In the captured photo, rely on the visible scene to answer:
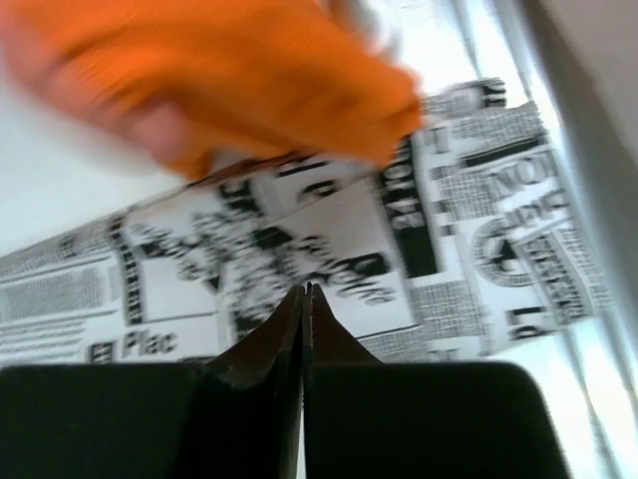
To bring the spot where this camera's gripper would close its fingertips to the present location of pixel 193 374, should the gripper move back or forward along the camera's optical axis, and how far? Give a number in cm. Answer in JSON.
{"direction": "back", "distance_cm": 11.6}

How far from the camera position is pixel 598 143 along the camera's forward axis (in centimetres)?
27.2

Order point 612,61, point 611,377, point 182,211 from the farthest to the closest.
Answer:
point 182,211 > point 611,377 > point 612,61

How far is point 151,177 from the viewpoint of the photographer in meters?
0.367

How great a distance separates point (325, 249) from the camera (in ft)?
0.946

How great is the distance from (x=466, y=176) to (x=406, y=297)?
0.314 feet

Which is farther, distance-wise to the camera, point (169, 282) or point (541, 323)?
point (169, 282)

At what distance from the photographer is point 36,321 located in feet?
1.289

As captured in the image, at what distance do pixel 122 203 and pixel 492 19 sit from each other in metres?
0.358

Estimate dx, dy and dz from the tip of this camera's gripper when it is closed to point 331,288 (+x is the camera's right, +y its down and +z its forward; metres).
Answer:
(0.013, 0.014, 0.135)

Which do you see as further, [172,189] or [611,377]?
[172,189]

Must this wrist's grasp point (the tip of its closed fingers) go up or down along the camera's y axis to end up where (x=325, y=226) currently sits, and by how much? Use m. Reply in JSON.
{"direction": "up", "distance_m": 0.031}

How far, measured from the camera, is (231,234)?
32.3 cm

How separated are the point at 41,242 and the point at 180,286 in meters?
0.175

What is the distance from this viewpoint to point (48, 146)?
400 mm

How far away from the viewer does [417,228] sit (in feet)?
0.904

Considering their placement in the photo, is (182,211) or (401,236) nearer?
(401,236)

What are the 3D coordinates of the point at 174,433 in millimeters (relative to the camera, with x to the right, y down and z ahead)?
(-11, 15, 30)

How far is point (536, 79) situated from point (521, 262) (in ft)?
0.468

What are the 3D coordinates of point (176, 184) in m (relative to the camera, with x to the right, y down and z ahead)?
(-0.132, -0.053, 0.360)

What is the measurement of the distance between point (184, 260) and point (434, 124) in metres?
0.233

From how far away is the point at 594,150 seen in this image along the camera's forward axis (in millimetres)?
277

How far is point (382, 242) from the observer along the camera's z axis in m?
0.279

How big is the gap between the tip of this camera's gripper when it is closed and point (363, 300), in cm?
13.6

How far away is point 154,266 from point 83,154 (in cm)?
14.2

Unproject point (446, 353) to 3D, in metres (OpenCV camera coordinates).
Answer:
(0.085, 0.076, 0.267)

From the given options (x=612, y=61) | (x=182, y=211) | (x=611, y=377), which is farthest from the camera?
(x=182, y=211)
